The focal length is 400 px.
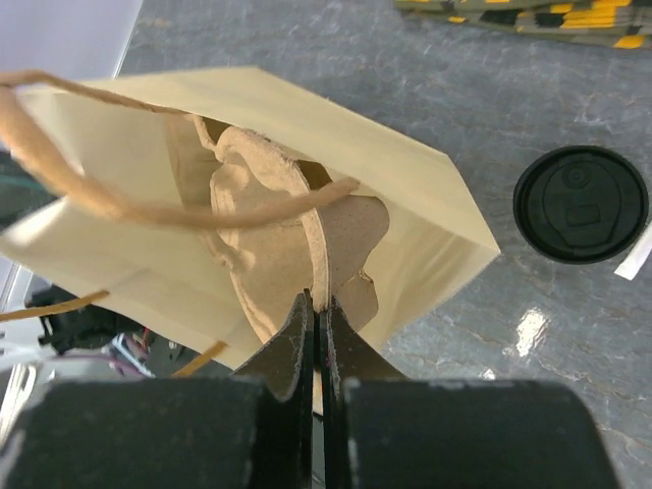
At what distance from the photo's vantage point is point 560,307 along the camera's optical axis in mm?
383

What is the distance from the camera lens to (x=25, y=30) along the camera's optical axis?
569 mm

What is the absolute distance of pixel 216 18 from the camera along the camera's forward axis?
1.806 feet

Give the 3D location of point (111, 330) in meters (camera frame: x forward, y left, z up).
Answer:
(0.511, 0.275, -0.110)

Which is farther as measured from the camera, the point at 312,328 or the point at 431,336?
the point at 431,336

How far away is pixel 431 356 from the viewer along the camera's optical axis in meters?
0.432

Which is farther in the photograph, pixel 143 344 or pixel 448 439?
pixel 143 344

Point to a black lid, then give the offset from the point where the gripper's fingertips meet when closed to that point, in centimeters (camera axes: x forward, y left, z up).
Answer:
[581, 204], offset (13.7, -18.8, 5.1)

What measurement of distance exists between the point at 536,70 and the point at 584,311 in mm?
239

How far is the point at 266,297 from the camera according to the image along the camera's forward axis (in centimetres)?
20.2

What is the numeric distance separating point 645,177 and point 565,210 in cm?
13.6

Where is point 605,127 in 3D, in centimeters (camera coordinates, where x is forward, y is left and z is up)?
(36.9, -26.4, 11.0)

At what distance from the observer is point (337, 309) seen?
12.3cm

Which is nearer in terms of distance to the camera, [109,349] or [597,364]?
[597,364]

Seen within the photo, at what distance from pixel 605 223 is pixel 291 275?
233mm

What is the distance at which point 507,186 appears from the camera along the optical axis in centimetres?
40.2

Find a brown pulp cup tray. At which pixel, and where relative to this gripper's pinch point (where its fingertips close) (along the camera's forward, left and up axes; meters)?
(260,234), offset (0.052, 0.030, 0.026)

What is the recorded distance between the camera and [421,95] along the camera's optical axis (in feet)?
1.435

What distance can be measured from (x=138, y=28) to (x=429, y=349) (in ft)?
2.071
